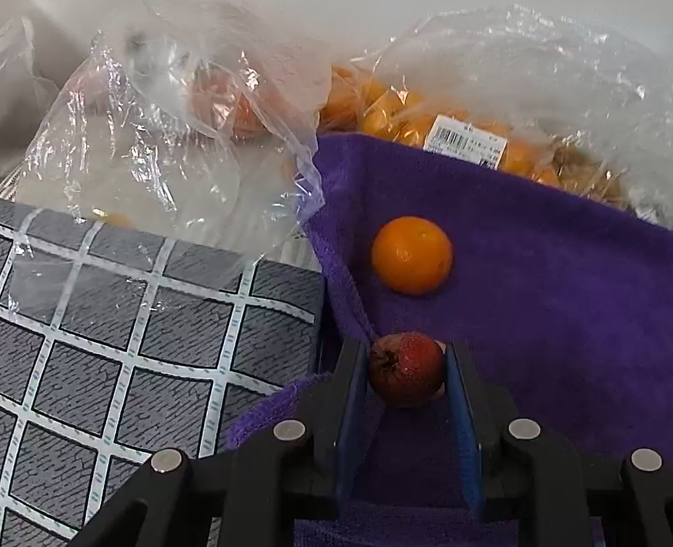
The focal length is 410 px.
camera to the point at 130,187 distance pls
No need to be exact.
19 cm
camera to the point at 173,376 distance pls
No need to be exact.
15 cm
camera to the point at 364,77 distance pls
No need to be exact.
29 cm
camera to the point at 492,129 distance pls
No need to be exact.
28 cm
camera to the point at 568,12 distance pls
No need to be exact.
28 cm
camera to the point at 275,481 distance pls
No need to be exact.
7 cm
